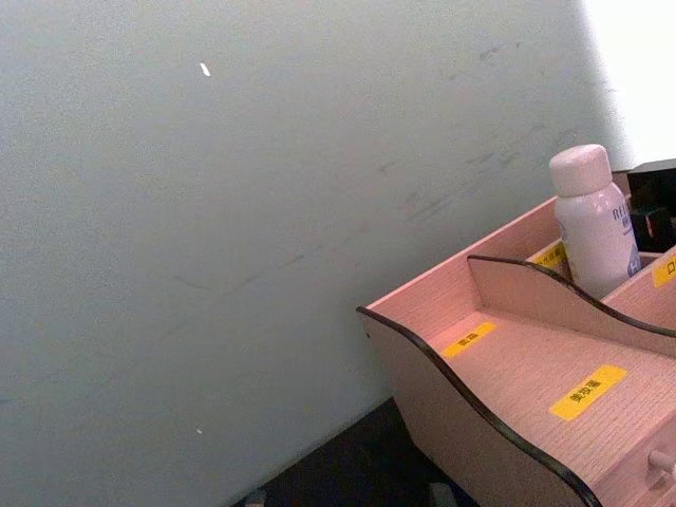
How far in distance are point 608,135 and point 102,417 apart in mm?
596

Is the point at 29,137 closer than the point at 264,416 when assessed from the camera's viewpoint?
Yes

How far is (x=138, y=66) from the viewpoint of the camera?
31.3cm

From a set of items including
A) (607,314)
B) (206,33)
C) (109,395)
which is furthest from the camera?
(109,395)

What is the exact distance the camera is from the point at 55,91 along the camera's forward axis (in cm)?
30.0

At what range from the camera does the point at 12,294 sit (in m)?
0.320

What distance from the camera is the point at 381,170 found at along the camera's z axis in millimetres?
393

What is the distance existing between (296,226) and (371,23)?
189 millimetres

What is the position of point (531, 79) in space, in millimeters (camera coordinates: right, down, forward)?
(196, -171, 422)

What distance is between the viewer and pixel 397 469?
1.207 feet

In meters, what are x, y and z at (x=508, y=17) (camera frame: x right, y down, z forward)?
(0.163, -0.223, 0.399)

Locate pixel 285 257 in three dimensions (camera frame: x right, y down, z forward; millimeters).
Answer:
(-50, 9, 383)

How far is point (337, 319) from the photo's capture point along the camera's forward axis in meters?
0.414

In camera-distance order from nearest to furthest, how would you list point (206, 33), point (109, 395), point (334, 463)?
point (206, 33) < point (109, 395) < point (334, 463)

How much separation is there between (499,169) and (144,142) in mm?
338

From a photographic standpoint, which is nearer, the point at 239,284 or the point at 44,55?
the point at 44,55

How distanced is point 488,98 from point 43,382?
18.77 inches

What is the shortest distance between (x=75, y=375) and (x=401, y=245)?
0.313 meters

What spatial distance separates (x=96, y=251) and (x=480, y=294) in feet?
1.079

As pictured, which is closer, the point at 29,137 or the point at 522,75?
the point at 29,137

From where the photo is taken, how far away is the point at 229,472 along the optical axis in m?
0.414

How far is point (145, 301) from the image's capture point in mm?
353

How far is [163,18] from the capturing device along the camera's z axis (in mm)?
311
